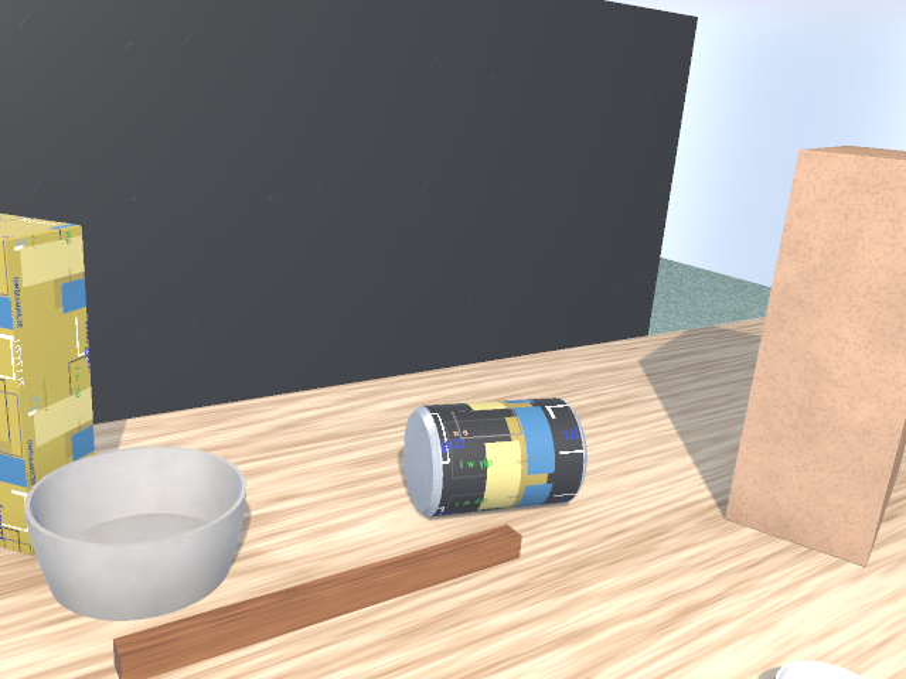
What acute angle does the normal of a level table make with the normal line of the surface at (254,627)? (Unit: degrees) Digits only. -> 90
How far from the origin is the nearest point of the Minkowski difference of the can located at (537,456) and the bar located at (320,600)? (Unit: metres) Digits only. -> 0.022
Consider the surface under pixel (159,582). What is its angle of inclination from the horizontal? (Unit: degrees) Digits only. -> 79
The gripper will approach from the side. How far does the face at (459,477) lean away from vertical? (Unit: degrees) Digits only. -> 8
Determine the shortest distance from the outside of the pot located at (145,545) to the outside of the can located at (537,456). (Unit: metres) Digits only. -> 0.115
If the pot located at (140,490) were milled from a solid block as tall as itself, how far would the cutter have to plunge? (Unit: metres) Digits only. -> 0.042
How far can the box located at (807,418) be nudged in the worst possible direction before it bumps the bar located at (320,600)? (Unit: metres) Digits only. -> 0.166
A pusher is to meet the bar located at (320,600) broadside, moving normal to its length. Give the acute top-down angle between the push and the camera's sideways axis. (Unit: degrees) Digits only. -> 55
